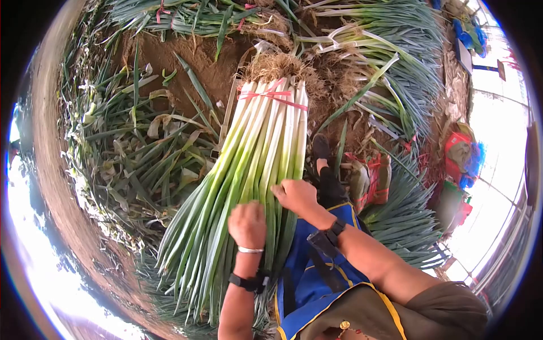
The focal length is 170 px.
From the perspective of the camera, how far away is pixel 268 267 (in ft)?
1.528

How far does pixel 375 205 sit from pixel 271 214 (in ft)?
2.384

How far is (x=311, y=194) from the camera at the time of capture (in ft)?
1.334

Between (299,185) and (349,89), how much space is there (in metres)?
0.671

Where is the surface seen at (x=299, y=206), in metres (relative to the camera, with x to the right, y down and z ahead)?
(0.059, 0.090, 0.385)

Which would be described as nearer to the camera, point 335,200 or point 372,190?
point 335,200

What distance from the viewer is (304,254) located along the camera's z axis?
1.592 feet

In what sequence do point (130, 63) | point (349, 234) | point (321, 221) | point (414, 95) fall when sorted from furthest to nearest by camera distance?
point (414, 95) → point (130, 63) → point (321, 221) → point (349, 234)

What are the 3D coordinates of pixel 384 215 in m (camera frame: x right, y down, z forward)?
(0.643, 0.282, 0.827)

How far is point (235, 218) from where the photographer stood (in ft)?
1.233

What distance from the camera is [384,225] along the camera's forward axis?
82.1 cm

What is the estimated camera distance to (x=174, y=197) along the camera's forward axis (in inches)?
33.81

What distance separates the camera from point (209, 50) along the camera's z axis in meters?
0.707

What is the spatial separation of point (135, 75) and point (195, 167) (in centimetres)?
68.5

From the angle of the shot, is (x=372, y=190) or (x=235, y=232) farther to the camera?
(x=372, y=190)

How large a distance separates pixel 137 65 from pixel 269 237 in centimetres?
113.7

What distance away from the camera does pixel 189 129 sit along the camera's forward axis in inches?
32.62

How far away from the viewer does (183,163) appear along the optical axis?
82.8 centimetres

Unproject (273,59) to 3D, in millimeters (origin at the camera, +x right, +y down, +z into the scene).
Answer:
(2, -321, 455)

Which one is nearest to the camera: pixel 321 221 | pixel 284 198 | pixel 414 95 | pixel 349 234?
pixel 349 234

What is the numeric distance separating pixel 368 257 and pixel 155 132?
3.354 ft

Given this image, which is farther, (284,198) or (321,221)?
(284,198)

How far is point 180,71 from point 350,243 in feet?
3.374
